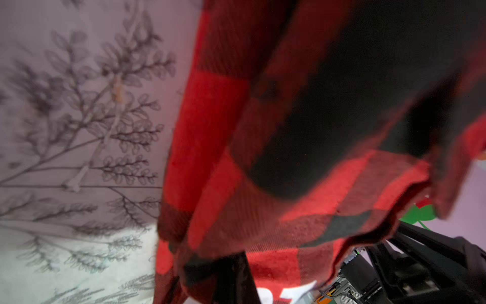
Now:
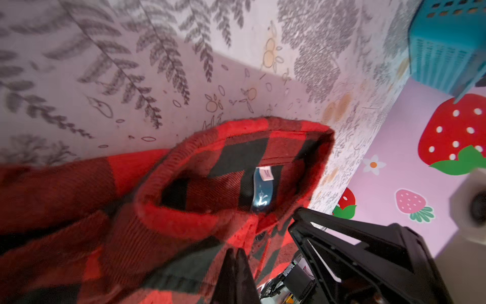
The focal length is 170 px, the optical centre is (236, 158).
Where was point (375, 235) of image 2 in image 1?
moved
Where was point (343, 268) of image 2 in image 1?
moved
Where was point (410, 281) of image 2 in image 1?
moved
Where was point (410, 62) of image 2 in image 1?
out of view
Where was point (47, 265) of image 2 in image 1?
moved
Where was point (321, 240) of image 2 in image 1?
moved
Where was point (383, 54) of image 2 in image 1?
out of view
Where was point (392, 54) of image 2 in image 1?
out of view
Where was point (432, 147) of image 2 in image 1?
out of view
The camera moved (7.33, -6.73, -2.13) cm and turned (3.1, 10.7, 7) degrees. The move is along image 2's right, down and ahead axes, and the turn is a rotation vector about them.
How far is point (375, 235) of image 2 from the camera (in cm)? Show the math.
Same point in image 1: it moved, so can't triangulate
Depth by eye ≈ 13.6 cm
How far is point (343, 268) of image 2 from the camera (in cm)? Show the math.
Same point in image 1: it moved, so can't triangulate
Depth by eye ≈ 13.3 cm
